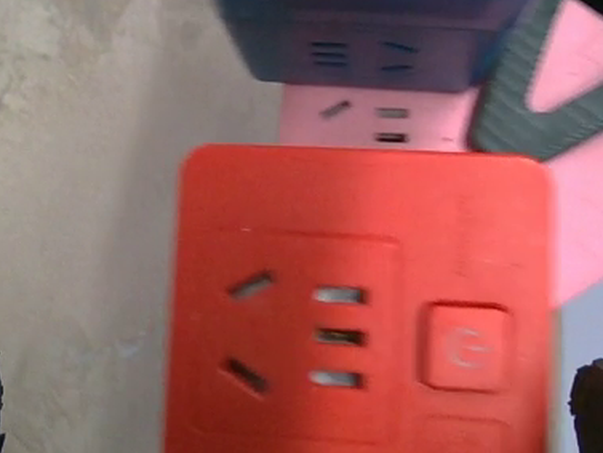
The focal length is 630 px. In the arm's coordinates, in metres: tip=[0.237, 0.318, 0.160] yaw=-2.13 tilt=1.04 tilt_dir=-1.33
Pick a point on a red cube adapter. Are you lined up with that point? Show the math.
Red cube adapter: at (360, 376)
Where the gripper would land if lowered straight down: (284, 395)
Offset right in the picture ≈ 0.007 m
Offset up in the picture ≈ 0.002 m
Picture right, in the arm's axes = (cos(yaw), sin(yaw)) = (cos(-2.13), sin(-2.13)) = (-0.531, -0.848)
Picture up, in the arm's axes = (-sin(yaw), cos(yaw)) = (0.848, -0.531)
Move = offset right · picture right + offset up · picture up = 0.007 · (-0.531, -0.848) + 0.002 · (0.848, -0.531) = (-0.002, -0.007) m
Goal = tip + move = (0.237, 0.318) + (-0.002, -0.007) = (0.235, 0.311) m
Length of the move = √((-0.002)² + (-0.007)²) = 0.007 m
Lined up (within 0.02 m)? 0.007 < 0.02, so yes
